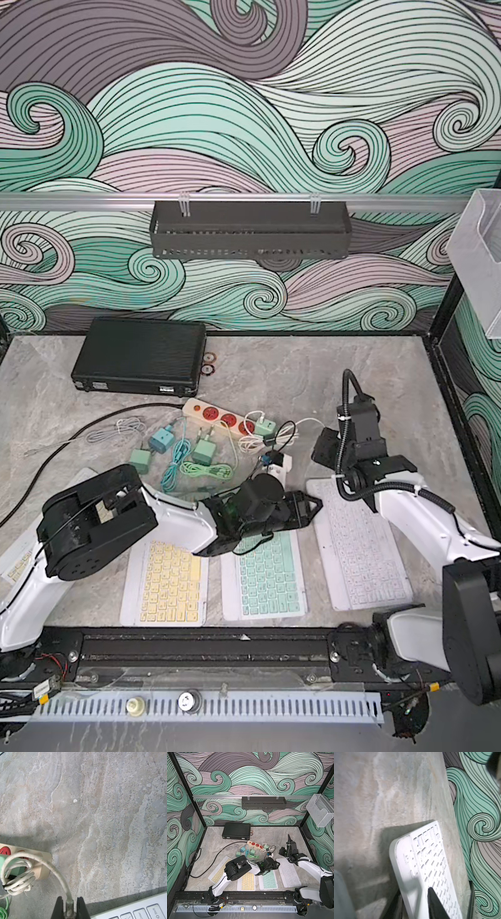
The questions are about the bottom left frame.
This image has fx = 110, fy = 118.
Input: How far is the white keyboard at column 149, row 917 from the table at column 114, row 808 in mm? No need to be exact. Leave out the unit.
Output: 154
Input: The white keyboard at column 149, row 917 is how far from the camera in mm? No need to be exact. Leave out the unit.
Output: 157
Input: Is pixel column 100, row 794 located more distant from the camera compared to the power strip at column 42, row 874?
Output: yes
